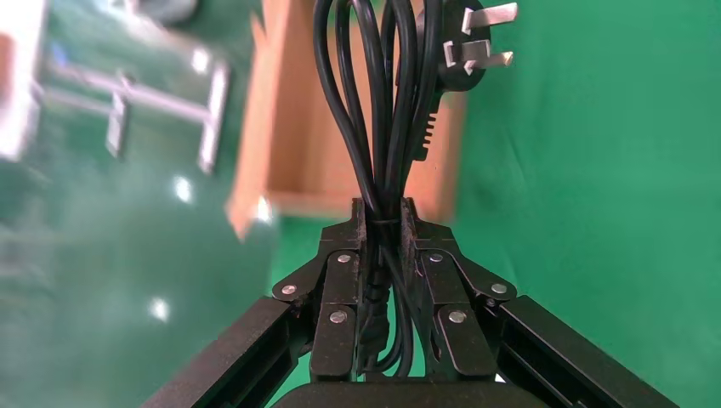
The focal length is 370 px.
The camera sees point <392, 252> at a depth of 16 centimetres.
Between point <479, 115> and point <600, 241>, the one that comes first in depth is point <600, 241>.
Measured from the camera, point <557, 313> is 27 centimetres away.
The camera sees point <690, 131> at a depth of 24 centimetres.
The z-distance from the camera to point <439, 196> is 30 centimetres.
